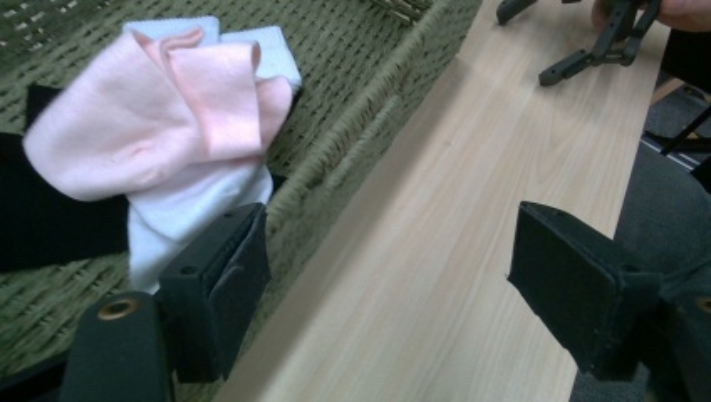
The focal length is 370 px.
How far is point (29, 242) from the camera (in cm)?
19.9
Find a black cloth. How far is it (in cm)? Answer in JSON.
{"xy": [51, 226], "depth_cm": 20.3}
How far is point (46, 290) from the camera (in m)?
0.198
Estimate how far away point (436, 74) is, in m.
0.286
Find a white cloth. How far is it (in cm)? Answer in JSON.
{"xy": [180, 218], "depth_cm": 18.4}
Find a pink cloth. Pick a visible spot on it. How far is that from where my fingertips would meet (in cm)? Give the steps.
Where the fingertips would meet: at (386, 225), depth ≈ 11.4 cm
Pink cloth: at (158, 118), depth ≈ 19.2 cm
Forward = object depth - fingertip depth = 19.2 - 11.4 = 7.8 cm
Right of the fingertips ≈ -11.4 cm
Down from the fingertips ≈ -5.2 cm
Straight-line distance = √(forward² + right² + down²) = √(7.8² + (-11.4)² + (-5.2)²) = 14.8 cm
